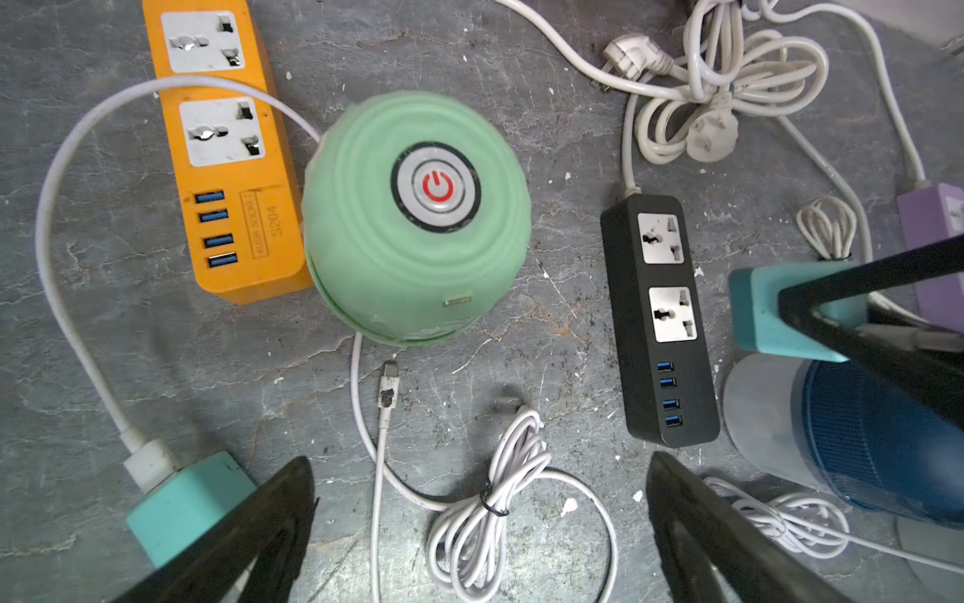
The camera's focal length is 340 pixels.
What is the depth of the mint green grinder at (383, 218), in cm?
11.2
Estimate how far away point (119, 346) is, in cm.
17.2
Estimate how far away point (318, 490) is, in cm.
18.2
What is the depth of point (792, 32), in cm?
38.1
